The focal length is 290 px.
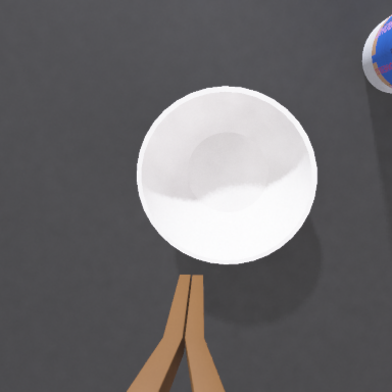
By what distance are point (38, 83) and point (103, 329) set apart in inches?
8.37

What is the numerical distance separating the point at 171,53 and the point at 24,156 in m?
0.142

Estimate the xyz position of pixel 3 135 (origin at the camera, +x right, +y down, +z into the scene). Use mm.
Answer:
(-149, -47, 240)

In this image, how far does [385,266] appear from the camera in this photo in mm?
217

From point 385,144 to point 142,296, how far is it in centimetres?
22.9

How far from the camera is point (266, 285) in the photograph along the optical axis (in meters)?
0.236

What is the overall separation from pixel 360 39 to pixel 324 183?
0.326 ft

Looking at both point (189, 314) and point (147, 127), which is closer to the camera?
point (189, 314)

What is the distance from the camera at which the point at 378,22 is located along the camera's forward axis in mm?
179

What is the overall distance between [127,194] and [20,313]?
159 mm

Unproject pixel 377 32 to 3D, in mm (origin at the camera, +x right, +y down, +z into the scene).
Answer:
(112, -101, 169)

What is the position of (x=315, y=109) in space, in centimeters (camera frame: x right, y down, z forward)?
(8.5, -6.1, 19.8)

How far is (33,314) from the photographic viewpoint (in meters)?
0.279

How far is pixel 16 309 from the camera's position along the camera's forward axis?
11.03 inches

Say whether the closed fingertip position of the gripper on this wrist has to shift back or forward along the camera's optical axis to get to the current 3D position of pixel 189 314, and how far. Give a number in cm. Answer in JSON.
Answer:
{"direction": "back", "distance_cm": 1.8}

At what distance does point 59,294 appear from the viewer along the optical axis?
0.883 ft

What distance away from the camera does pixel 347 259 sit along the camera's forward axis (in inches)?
8.67

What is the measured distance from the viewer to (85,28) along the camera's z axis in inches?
8.29

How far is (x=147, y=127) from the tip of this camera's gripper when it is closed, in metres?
0.138

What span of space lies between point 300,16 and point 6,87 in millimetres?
219

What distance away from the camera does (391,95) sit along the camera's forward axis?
0.188 metres
